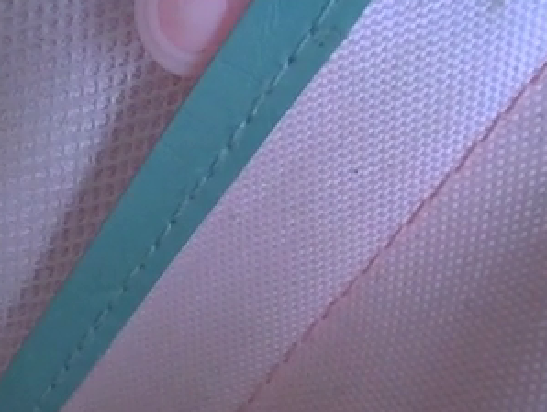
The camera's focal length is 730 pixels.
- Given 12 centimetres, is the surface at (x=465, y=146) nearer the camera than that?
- Yes
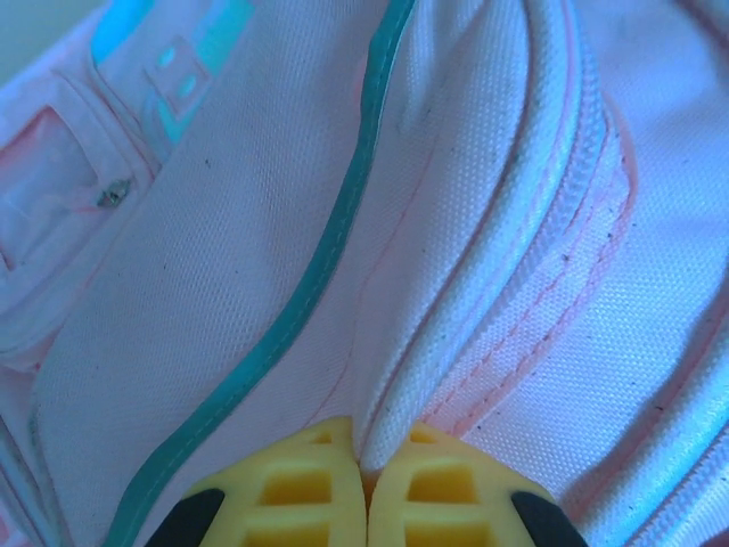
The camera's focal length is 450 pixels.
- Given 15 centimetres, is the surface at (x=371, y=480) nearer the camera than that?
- Yes
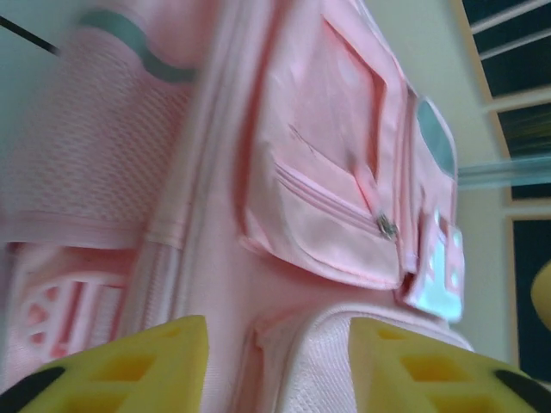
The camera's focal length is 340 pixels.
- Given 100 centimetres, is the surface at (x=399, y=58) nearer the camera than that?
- Yes
